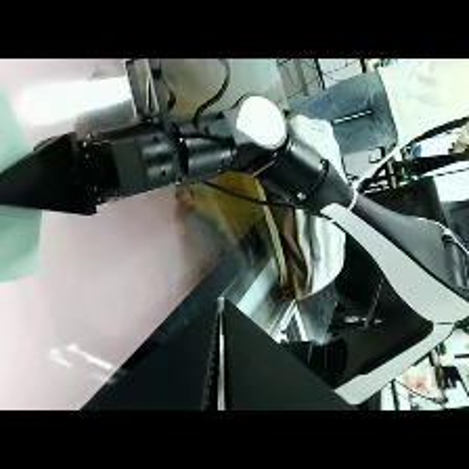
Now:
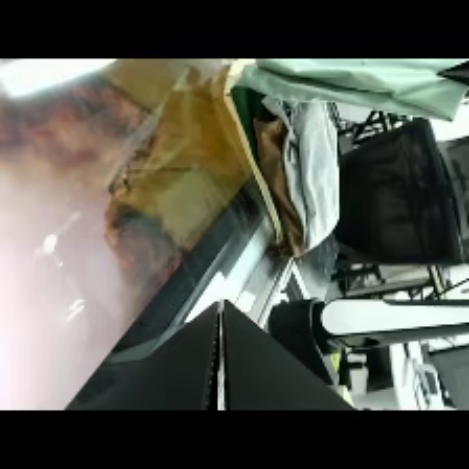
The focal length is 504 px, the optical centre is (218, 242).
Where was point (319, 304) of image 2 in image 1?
[317, 347]
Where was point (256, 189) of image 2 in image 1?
[266, 230]
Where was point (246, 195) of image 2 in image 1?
[255, 235]
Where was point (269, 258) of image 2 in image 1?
[272, 298]
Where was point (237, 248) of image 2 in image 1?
[242, 286]
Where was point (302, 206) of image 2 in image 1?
[308, 250]
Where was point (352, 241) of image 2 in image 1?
[351, 292]
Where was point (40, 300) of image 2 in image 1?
[60, 313]
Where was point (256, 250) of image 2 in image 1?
[260, 289]
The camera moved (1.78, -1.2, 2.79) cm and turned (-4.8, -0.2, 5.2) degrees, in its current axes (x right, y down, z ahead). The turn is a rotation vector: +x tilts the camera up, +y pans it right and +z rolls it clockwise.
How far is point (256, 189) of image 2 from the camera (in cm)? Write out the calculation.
In image 1: (266, 230)
Lens distortion: small
With the camera's turn undone = (266, 230) rotated by (4.8, 0.2, -5.2) degrees = (265, 183)
Parallax in x = 265 - 256 = 9 px, too small to triangulate
Depth ≈ 94.4 cm
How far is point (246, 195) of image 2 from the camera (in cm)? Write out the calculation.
In image 1: (255, 235)
Lens distortion: small
With the camera's turn undone = (255, 235) rotated by (4.8, 0.2, -5.2) degrees = (254, 189)
Parallax in x = 254 - 246 = 8 px, too small to triangulate
Depth ≈ 90.4 cm
